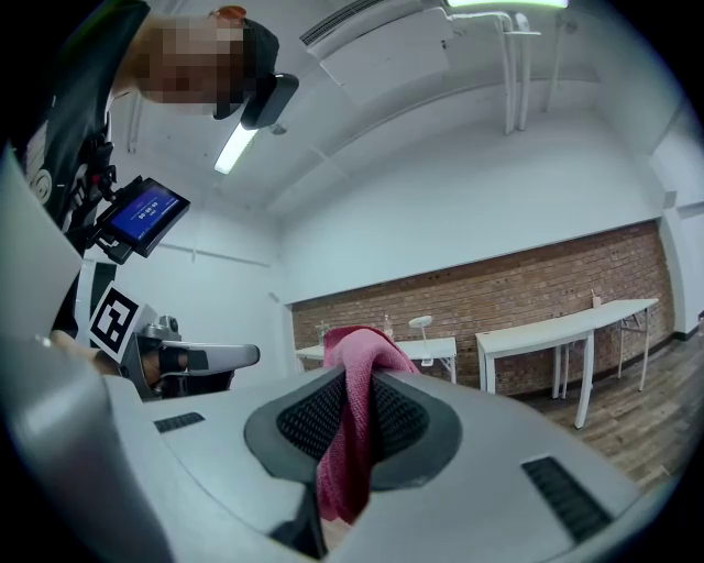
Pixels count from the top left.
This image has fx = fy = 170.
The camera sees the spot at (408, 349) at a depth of 1.38 m.
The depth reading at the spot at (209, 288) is 1.88 m.
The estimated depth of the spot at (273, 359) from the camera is 2.48 m.
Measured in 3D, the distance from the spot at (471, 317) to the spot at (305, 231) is 2.60 m.
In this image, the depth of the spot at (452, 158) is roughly 1.44 m.
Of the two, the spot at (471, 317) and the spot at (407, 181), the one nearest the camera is the spot at (471, 317).
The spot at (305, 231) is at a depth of 2.61 m.
